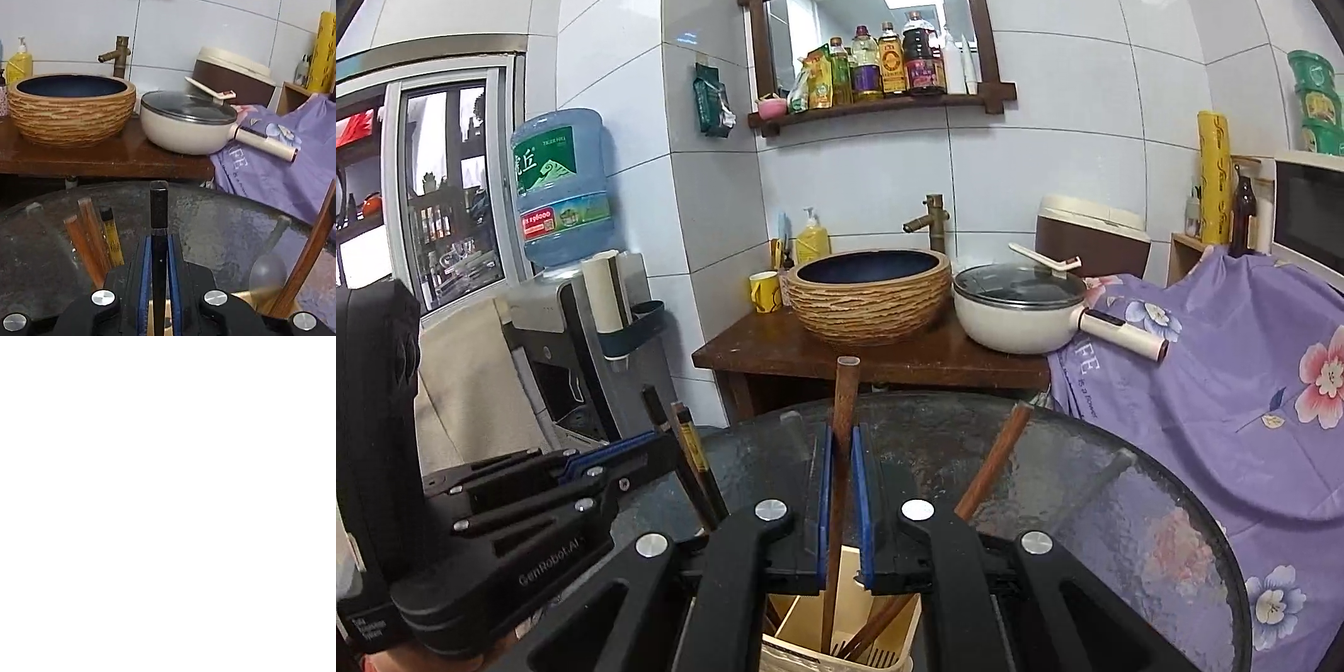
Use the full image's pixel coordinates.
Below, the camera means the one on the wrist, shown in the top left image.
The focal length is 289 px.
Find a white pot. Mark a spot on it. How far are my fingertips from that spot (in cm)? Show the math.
Where the fingertips would meet: at (160, 243), depth ≈ 13.1 cm
White pot: at (185, 127), depth ≈ 72.2 cm
Forward = object depth - fingertip depth = 72.2 - 13.1 = 59.1 cm
Right of the fingertips ≈ 6.2 cm
Down from the fingertips ≈ -13.9 cm
Distance = √(forward² + right² + down²) = √(59.1² + 6.2² + (-13.9)²) = 61.0 cm
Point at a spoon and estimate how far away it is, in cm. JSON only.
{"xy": [267, 270], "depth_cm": 20.4}
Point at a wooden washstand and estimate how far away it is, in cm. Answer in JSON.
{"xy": [68, 158], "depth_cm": 69.6}
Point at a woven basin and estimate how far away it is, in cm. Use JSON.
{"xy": [72, 109], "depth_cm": 65.2}
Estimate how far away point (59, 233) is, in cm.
45.7
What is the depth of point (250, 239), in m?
0.510
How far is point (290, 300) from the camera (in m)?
0.196
